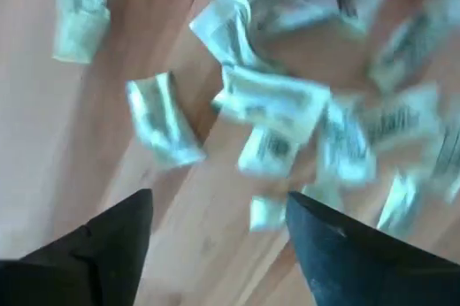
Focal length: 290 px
Prompt: Compute the lateral displacement of the packet near x=164, y=133 from the center of the fingertips.
Response: 3.1 cm to the left

Prompt: Tell me the distance between the camera and the packet near x=164, y=133.
Response: 18.5 cm

Prompt: Tell me whether the packet near x=164, y=133 is above or below the gripper axis in the wrist view, and how far.
Response: 0.6 cm up

